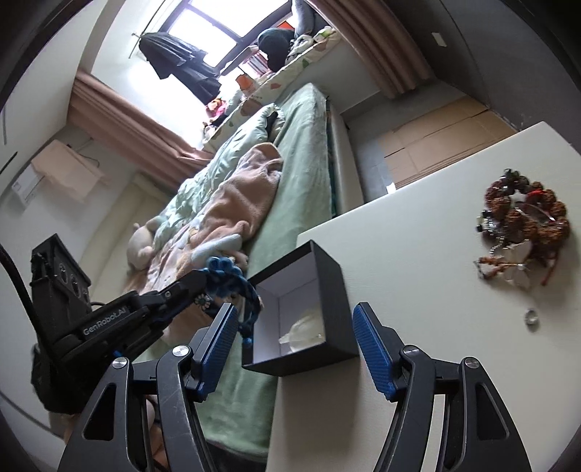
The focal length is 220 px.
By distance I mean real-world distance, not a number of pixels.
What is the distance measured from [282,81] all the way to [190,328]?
1.645 m

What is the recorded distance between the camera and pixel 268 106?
92.4 centimetres

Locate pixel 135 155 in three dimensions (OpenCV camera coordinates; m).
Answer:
(-1.592, -0.948, 1.682)

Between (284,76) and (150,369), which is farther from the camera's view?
(284,76)

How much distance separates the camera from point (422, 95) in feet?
3.366

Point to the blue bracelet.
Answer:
(232, 278)

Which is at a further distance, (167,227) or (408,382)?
(167,227)

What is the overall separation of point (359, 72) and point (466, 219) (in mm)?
1586

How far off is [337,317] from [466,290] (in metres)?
0.120

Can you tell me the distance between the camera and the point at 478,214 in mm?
166

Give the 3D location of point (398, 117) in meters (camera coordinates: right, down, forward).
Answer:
(0.646, -0.821, 1.100)

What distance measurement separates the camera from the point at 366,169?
107.9 cm

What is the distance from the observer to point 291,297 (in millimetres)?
290

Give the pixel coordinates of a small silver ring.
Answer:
(532, 320)

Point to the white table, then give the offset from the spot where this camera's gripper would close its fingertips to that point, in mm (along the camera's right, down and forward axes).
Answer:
(418, 254), offset (124, -32, 72)

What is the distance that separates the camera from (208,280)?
0.588 ft

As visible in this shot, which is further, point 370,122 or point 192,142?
point 192,142

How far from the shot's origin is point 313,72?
1203 mm

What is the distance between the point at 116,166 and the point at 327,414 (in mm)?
2818

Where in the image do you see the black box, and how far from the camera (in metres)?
[327, 287], 0.203 metres

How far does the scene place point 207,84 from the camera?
158.7cm
